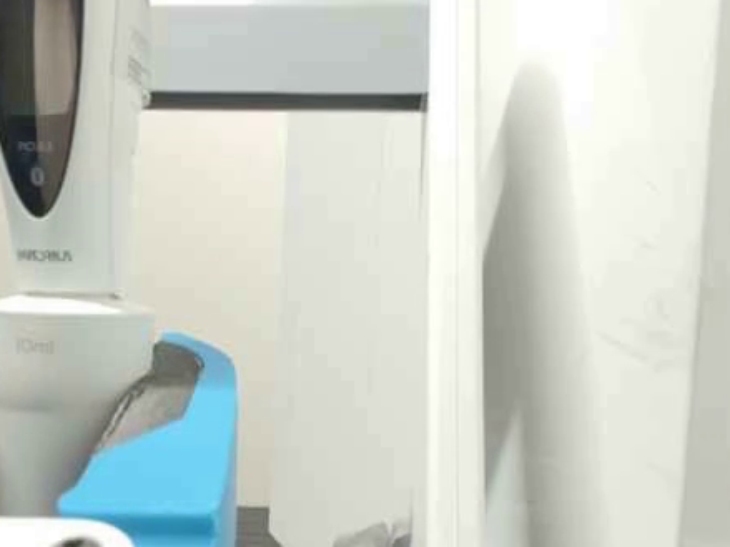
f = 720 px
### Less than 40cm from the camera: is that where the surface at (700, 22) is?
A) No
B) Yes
B

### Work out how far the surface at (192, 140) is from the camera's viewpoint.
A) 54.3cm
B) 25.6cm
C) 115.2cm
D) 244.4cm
C

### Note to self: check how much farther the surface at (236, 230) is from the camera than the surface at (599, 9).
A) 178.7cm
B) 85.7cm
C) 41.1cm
B

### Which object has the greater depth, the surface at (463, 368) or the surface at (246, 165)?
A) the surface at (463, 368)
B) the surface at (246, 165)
B

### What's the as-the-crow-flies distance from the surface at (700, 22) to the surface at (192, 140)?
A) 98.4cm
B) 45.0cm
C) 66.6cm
A

